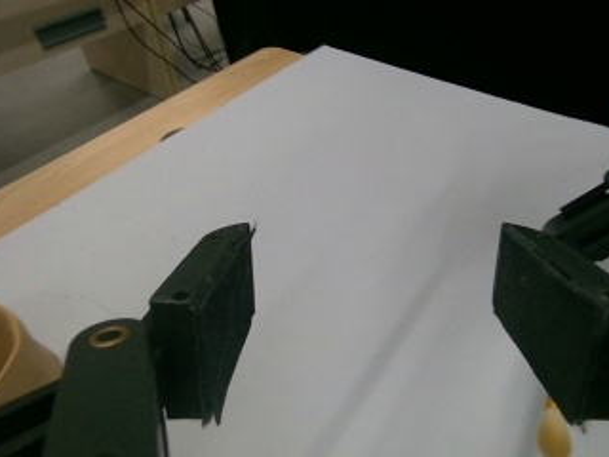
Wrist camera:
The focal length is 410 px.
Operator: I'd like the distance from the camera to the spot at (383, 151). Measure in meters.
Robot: 0.404 meters.
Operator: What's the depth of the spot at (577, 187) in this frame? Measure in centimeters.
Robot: 35.3 centimeters.
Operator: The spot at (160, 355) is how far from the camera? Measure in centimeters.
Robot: 7.0 centimeters.
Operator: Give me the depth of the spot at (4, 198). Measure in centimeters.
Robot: 41.0 centimeters.
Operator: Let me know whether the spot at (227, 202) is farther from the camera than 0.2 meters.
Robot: Yes.
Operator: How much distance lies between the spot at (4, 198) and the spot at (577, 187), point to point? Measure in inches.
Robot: 21.0 inches.
